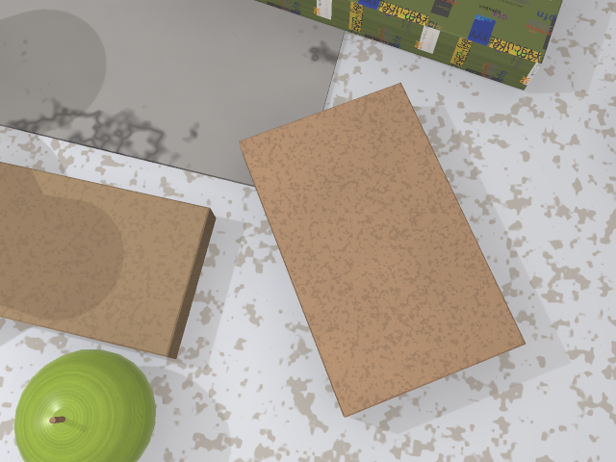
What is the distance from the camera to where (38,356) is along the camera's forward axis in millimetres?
316

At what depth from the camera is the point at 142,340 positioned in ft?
0.97

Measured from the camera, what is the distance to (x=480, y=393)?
30.7cm

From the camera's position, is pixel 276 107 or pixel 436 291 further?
pixel 276 107

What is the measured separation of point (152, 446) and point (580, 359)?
225 millimetres

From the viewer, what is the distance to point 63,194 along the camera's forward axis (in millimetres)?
317

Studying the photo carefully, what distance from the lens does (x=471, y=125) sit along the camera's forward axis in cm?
34.6

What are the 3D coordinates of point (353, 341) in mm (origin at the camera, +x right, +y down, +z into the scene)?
(22, 53, 287)

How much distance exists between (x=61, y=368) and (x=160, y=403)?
0.06 metres

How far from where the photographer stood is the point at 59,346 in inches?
12.49

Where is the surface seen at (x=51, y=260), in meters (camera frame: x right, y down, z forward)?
(-0.132, 0.015, 0.308)

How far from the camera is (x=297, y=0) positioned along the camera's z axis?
0.35m

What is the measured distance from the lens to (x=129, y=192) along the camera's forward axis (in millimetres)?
317

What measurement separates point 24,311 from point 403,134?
21.4 cm

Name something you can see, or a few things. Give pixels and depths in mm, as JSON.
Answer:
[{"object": "box", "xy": [377, 249], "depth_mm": 298}]

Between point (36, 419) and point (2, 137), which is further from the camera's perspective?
point (2, 137)

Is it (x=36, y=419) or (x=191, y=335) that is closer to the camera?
(x=36, y=419)

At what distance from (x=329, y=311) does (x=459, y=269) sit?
0.221 feet
